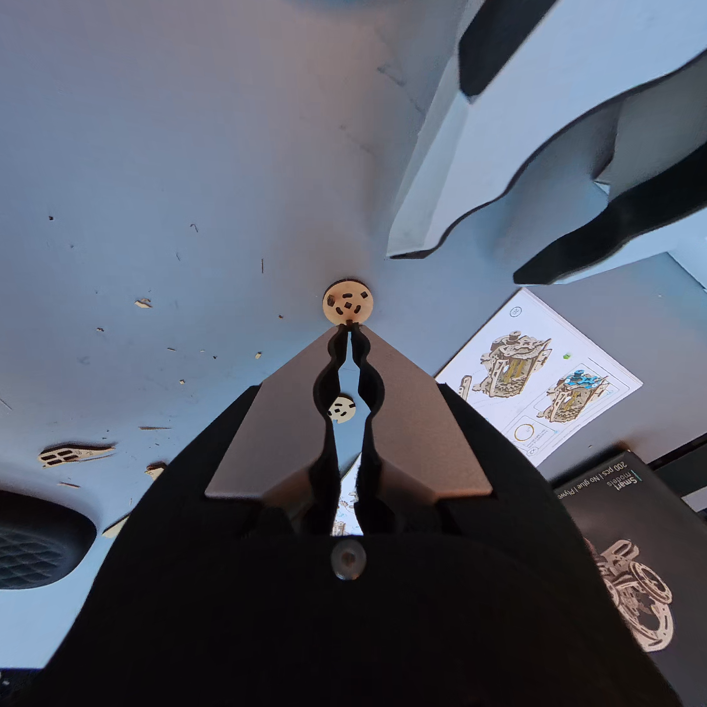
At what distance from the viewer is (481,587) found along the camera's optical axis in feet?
0.154

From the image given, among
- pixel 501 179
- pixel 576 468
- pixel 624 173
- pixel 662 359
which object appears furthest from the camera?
pixel 576 468

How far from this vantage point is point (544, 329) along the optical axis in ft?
0.578

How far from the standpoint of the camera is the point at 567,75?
0.162 feet

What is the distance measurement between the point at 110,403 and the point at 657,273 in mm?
319

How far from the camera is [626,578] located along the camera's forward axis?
0.221 metres

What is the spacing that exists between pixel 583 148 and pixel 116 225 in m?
0.197

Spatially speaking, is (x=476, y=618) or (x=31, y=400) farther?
(x=31, y=400)

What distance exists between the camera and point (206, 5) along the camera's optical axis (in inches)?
3.60

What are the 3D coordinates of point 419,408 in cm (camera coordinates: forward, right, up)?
(8.7, 1.9, -1.6)

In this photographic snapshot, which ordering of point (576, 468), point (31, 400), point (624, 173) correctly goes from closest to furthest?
point (624, 173) → point (31, 400) → point (576, 468)

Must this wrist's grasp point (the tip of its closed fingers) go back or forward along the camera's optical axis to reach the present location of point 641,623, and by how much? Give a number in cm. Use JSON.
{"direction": "forward", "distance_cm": 5.6}

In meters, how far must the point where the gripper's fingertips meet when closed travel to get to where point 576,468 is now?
0.263

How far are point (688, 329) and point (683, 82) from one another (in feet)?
0.559

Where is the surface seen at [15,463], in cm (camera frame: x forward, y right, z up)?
(19.4, -22.1, -7.2)

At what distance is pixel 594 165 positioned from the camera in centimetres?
12.8

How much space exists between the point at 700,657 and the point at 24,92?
0.441 m

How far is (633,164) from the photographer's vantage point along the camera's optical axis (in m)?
0.092

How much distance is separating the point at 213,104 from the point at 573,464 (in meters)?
0.349

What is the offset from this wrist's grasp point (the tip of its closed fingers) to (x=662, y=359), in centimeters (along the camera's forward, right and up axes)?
(4.8, 21.2, -1.8)

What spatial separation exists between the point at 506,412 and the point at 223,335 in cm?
19.4

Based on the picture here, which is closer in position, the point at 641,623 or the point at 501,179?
the point at 501,179

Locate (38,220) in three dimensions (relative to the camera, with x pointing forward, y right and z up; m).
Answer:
(0.119, -0.126, 0.053)

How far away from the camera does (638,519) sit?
8.90 inches

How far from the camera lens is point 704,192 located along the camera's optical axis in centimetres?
7.3

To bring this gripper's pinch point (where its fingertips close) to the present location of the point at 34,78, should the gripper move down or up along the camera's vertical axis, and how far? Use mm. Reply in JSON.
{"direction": "up", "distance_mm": 76}

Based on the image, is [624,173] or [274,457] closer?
[274,457]
